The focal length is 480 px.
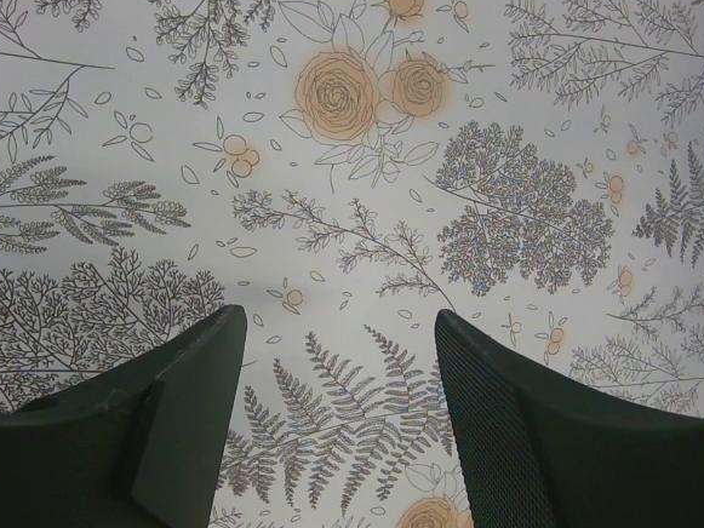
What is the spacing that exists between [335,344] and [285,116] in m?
0.107

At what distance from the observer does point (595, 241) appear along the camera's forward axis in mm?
282

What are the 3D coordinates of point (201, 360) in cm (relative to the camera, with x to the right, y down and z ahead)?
(-3.4, 2.2, 10.6)

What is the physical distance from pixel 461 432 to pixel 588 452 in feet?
0.203

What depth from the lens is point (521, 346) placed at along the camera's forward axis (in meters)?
0.273

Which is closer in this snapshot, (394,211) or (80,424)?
(80,424)

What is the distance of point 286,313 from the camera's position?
217 mm

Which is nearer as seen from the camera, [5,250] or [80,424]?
[80,424]

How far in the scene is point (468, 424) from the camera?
10.9 cm

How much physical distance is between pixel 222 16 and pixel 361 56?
0.202 ft

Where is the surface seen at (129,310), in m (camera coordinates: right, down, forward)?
(-0.091, 0.019, 0.192)

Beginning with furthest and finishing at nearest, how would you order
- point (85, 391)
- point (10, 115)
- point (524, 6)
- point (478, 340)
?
1. point (524, 6)
2. point (10, 115)
3. point (478, 340)
4. point (85, 391)

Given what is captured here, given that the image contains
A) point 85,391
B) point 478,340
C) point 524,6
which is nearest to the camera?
point 85,391

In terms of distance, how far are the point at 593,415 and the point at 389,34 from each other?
0.194 metres

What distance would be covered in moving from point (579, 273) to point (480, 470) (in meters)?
0.214

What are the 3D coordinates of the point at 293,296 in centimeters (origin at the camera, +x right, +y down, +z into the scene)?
(-2.7, 1.5, 21.7)

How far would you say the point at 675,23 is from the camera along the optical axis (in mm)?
279

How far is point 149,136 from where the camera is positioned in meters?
0.185

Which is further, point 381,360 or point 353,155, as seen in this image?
point 381,360

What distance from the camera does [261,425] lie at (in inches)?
8.72

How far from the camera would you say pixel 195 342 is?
10.8cm

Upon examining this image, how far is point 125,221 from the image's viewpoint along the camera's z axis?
0.611 ft
